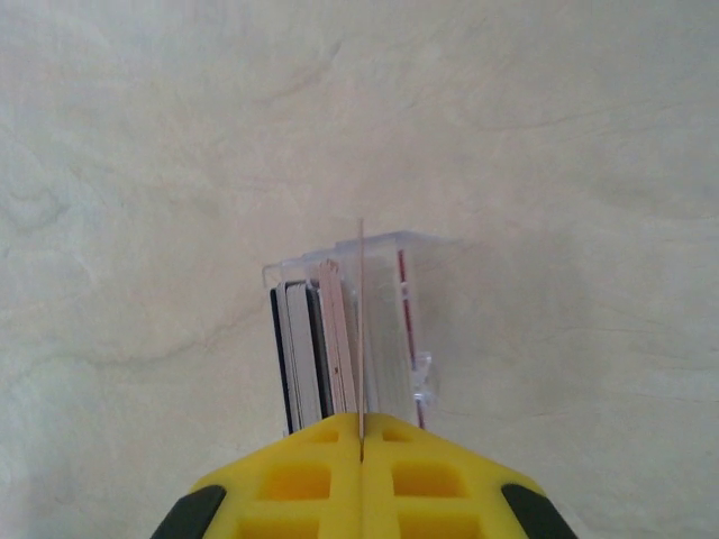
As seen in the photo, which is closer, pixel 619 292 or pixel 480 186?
pixel 619 292

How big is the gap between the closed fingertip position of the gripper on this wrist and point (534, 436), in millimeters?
158

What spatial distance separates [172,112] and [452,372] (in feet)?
0.800

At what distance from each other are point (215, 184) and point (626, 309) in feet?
0.790

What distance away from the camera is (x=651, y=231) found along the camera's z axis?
194mm

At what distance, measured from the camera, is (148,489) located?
1.041 ft

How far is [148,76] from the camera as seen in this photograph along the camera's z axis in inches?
11.85

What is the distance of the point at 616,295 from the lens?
200mm

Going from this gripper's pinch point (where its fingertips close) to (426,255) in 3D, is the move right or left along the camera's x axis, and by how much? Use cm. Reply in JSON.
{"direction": "right", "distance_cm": 3.7}

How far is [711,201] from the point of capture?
0.608 ft

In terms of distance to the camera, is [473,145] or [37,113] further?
[37,113]

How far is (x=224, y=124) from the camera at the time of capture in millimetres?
279

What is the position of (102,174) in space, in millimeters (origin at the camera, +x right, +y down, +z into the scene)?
(-185, -71, 322)

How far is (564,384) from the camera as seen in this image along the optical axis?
0.210m

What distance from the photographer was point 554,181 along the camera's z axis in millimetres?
208

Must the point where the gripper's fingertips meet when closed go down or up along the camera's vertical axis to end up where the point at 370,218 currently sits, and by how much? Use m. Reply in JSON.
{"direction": "up", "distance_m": 0.064}

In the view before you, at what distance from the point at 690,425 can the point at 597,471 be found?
4.5 centimetres

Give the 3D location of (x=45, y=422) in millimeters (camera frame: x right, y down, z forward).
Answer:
(-253, 125, 359)

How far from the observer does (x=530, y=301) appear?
21.4cm

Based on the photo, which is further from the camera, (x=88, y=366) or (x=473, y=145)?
(x=88, y=366)

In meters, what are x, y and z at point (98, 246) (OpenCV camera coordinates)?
(-0.191, -0.018, 0.327)

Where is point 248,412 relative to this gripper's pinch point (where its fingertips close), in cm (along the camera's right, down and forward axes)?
(-6.9, 5.5, 18.8)

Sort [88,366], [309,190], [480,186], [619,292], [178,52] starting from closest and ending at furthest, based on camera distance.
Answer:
[619,292] → [480,186] → [309,190] → [178,52] → [88,366]

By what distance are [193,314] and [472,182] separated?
19.6cm

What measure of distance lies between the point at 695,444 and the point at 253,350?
0.757 ft

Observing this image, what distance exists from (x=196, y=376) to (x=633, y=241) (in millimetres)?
266

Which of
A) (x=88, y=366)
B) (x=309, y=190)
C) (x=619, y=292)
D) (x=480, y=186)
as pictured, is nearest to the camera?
(x=619, y=292)
